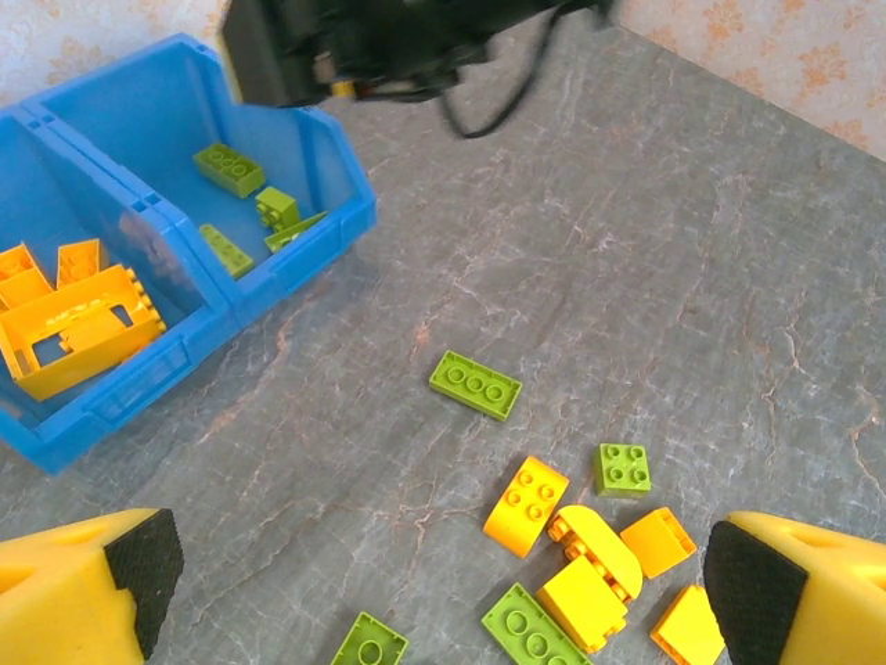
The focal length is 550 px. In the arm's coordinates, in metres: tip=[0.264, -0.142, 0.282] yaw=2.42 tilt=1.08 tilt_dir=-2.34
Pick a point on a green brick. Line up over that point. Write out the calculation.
Green brick: at (521, 626)
Going straight down, the gripper lands: below the image
Offset right in the image ≈ 0.063 m
Offset up in the image ≈ 0.022 m
Image right, in the arm's axes = (cos(yaw), sin(yaw)) = (cos(2.42), sin(2.42)) = (-0.751, 0.661)
Image up, in the arm's axes = (-sin(yaw), cos(yaw)) = (-0.661, -0.751)
Move = offset right · image right + offset up · image up = 0.063 · (-0.751, 0.661) + 0.022 · (-0.661, -0.751) = (-0.062, 0.025) m
Target = tip + move = (0.264, -0.142) + (-0.062, 0.025) = (0.202, -0.117) m
Length of the move = √((-0.062)² + 0.025²) = 0.067 m
Lined up already (within 0.02 m)? 0.067 ≥ 0.02, so no
